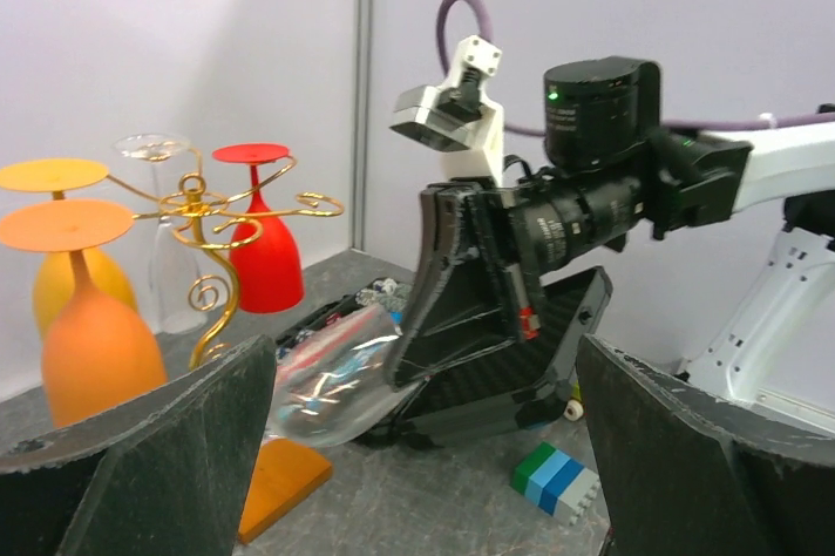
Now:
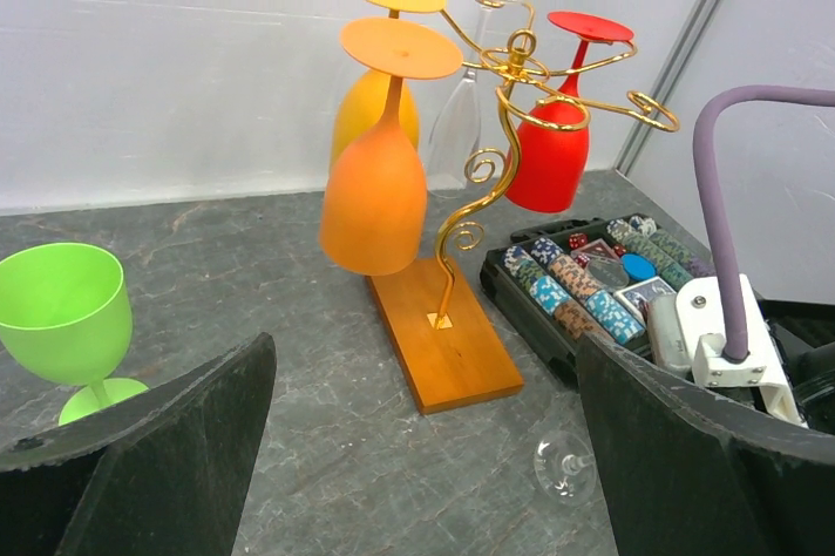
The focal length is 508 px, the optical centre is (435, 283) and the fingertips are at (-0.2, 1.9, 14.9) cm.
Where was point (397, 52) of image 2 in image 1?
[66, 229]
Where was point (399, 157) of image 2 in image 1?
[108, 317]
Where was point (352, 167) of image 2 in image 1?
[62, 342]
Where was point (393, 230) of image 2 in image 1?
[132, 383]
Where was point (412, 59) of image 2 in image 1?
[83, 230]
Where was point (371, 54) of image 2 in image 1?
[37, 240]
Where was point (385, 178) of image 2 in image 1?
[101, 341]
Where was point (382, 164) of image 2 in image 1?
[93, 329]
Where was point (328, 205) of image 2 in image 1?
[51, 388]
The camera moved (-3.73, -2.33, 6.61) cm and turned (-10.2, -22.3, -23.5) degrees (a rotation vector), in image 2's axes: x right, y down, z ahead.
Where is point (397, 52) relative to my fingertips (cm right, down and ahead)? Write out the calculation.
Match in image 1: (66, 229)
Lens distortion: too large to triangulate
Depth by eye ≈ 30.1 cm
Right of the camera = (x - centre x) * depth / focal length = (397 - 435) * 30.1 / 508 = -2.3 cm
Down from the camera = (y - centre y) * depth / focal length = (52 - 283) * 30.1 / 508 = -13.7 cm
Offset = (right, down, depth) - fingertips = (-2.3, -13.7, 30.1) - (-0.2, 1.9, 14.9) = (-2.1, -15.6, 15.2) cm
Between the fingers? no
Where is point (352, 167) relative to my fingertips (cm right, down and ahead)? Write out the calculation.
Match in image 1: (62, 342)
Lens distortion: small, but the shift is too small to rely on once the turn is undone
Depth by eye ≈ 35.7 cm
Right of the camera = (x - centre x) * depth / focal length = (352 - 435) * 35.7 / 508 = -5.8 cm
Down from the camera = (y - centre y) * depth / focal length = (167 - 283) * 35.7 / 508 = -8.2 cm
Offset = (right, down, depth) - fingertips = (-5.8, -8.2, 35.7) - (-0.2, 1.9, 14.9) = (-5.6, -10.1, 20.8) cm
Between the fingers? no
